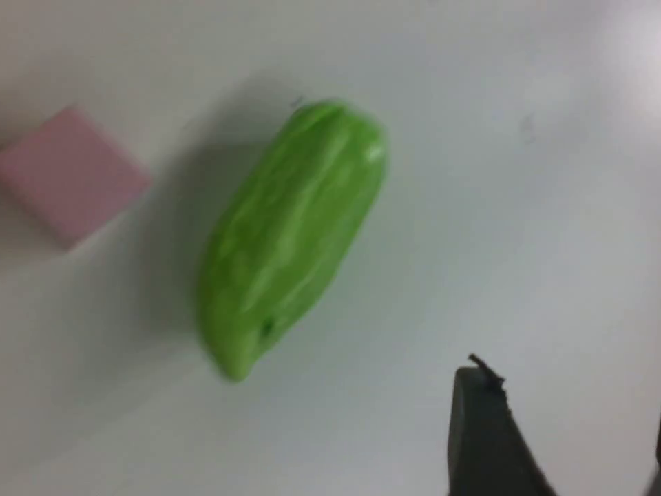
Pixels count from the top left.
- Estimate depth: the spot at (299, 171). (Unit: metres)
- 0.224 m.
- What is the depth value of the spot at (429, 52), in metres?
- 0.359 m.
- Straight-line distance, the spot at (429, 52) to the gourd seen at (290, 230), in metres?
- 0.188 m.
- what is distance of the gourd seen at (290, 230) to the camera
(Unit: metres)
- 0.221 m.
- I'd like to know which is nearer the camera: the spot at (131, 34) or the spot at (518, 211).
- The spot at (131, 34).
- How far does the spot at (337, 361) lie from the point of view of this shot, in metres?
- 0.283 m.
